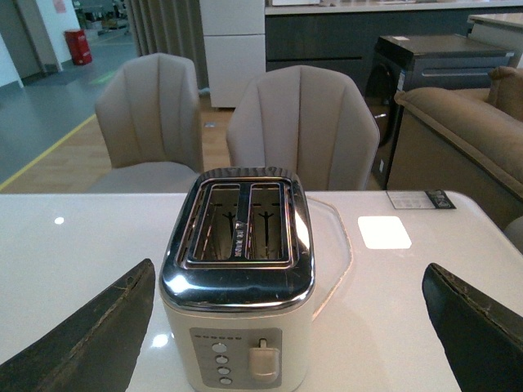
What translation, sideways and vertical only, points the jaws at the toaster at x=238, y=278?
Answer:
Translate 3.0 centimeters to the left and 14.0 centimeters down.
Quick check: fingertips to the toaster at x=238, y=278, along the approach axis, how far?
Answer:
I'd say 14.3 centimeters.
